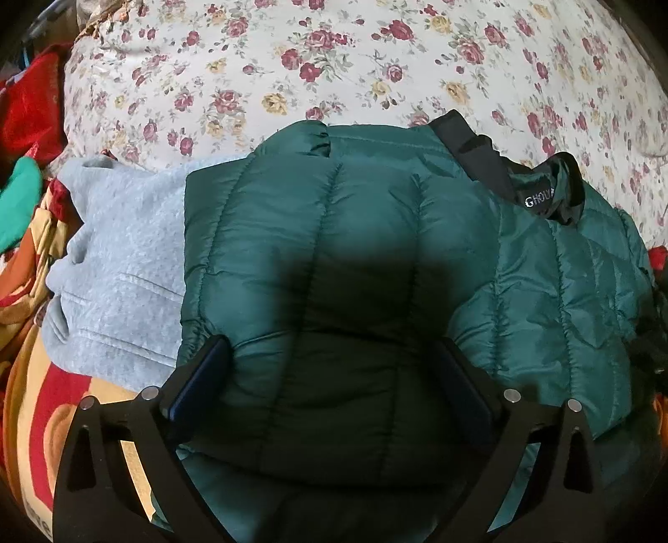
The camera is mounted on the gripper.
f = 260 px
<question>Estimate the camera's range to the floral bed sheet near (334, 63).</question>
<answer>17.9 centimetres.</answer>
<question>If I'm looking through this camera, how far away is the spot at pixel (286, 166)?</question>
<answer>13.2 centimetres.</answer>
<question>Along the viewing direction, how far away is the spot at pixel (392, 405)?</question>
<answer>8.7 centimetres.</answer>
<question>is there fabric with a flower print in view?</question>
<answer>yes, at the top</answer>
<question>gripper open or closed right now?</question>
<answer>open</answer>
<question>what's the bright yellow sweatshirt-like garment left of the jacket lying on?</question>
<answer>that garment is grey, not yellow; it's on other fabrics</answer>
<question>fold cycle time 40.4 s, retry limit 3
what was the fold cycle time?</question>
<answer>The fold cycle time was 40.4 s.</answer>
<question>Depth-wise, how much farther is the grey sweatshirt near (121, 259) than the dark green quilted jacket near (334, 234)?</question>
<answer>2.9 centimetres.</answer>
